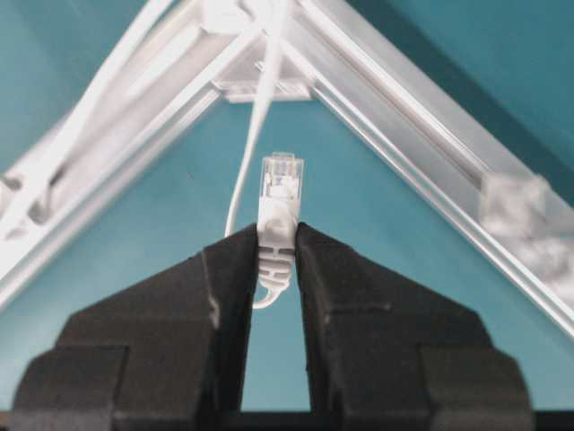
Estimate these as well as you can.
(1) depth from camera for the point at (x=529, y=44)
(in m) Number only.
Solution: 0.247
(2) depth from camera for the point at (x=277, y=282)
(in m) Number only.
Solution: 0.161
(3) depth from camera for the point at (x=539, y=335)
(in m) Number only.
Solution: 0.236
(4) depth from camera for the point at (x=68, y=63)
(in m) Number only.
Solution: 0.266
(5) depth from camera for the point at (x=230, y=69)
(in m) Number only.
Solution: 0.242
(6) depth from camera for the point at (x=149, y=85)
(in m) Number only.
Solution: 0.238
